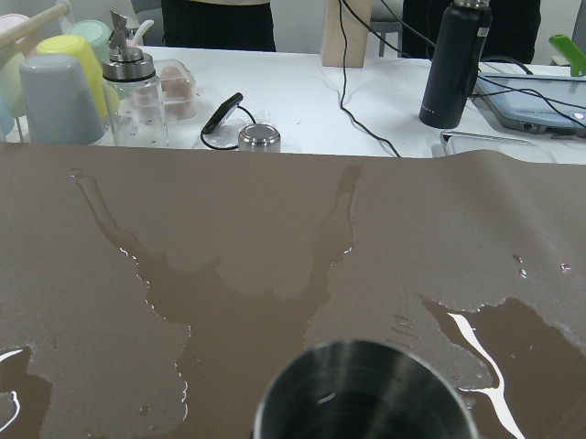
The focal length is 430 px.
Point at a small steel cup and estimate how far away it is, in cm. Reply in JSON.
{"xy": [366, 394], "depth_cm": 11.1}
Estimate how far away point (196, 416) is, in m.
0.209
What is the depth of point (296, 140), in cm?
67.0
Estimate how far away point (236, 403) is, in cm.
21.5
